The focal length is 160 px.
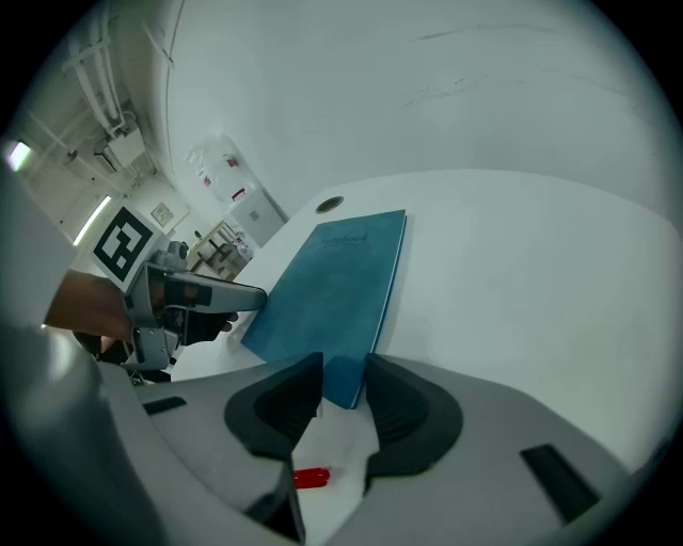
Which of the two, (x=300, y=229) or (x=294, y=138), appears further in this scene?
(x=294, y=138)

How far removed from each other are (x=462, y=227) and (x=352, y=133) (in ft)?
1.719

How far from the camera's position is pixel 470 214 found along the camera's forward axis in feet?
0.514

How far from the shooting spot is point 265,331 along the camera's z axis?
15.2 cm

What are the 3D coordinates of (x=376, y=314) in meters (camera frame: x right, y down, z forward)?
(0.026, 0.033, 0.128)

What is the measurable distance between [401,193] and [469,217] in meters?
0.124

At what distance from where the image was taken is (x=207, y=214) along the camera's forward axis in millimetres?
2448

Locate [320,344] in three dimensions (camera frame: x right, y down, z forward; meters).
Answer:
(-0.019, 0.060, 0.128)

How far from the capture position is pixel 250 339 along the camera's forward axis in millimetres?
156

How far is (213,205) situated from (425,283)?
8.630ft

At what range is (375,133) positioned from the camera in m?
0.411

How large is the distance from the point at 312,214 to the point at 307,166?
1.604 feet

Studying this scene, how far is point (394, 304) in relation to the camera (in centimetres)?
13.1

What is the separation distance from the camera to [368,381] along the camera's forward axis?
99 millimetres

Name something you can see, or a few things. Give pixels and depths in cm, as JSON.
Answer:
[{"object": "notebook", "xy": [336, 287], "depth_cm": 15.3}]

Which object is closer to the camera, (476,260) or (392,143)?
(476,260)

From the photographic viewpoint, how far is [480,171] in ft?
0.672

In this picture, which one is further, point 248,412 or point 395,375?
point 395,375
